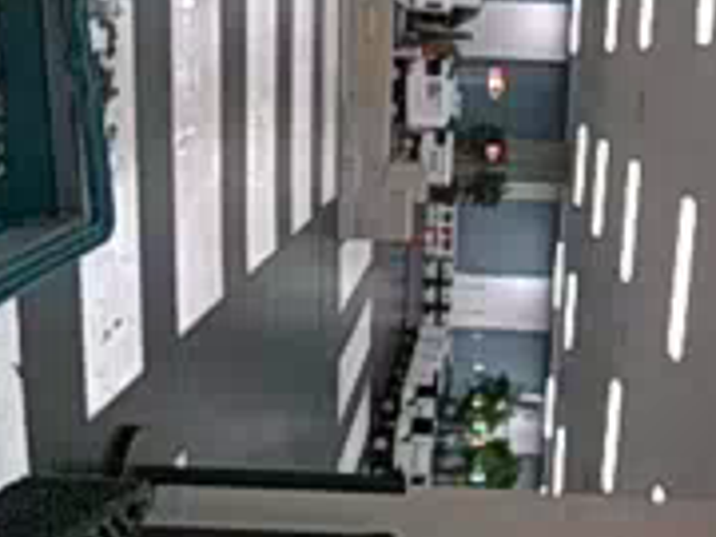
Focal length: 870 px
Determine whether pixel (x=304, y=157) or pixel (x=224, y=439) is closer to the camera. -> Pixel (x=224, y=439)
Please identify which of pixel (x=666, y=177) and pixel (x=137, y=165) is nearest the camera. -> Pixel (x=137, y=165)
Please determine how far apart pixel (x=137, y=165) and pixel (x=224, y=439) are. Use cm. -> About 160 cm
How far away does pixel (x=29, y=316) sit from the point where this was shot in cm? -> About 224 cm
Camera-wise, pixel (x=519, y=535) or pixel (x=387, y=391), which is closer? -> Pixel (x=519, y=535)
